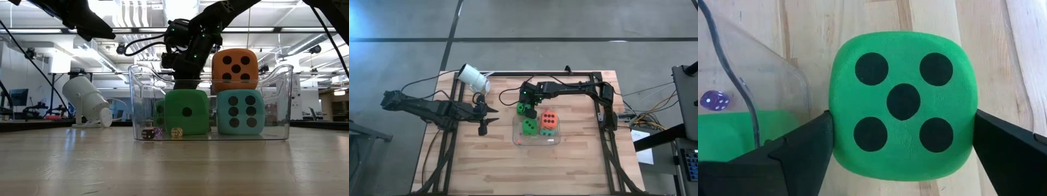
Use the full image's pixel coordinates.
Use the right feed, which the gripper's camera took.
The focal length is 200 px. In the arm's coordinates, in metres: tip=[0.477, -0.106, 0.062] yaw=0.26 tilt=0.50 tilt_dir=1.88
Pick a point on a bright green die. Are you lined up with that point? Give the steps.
Bright green die: pixel (902, 103)
Where the gripper would land: (906, 122)
Error right in the picture ~ -0.004 m
Error up in the picture ~ 0.009 m
Picture right, in the arm's axes = (cos(yaw), sin(yaw)) = (cos(0.26), sin(0.26)) = (0.966, 0.257)
Picture up, in the arm's axes = (-sin(yaw), cos(yaw)) = (-0.257, 0.966)
Move = error right * picture right + error up * picture up = -0.004 * (0.966, 0.257) + 0.009 * (-0.257, 0.966) = (-0.006, 0.008) m
New position = tip + move = (0.477, -0.106) + (-0.006, 0.008) = (0.471, -0.098) m
Length of the move = sqrt((-0.006)**2 + 0.008**2) = 0.010 m
Lined up (within 0.02 m)? 0.010 < 0.02, so yes
